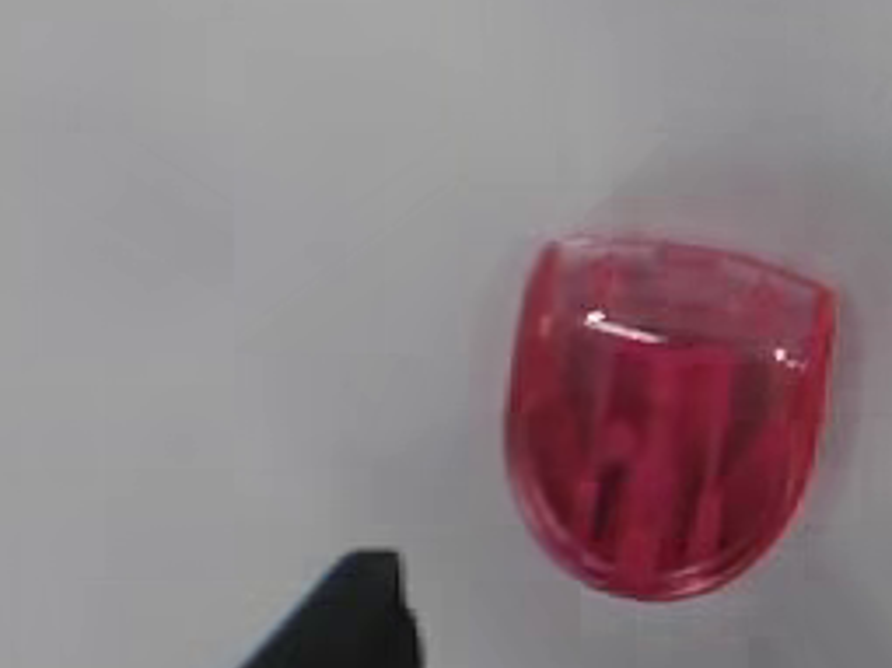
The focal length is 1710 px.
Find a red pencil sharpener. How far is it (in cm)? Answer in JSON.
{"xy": [666, 417], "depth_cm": 19.8}
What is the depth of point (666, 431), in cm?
19.8
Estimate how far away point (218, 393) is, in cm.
21.8
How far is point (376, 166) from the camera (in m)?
0.212
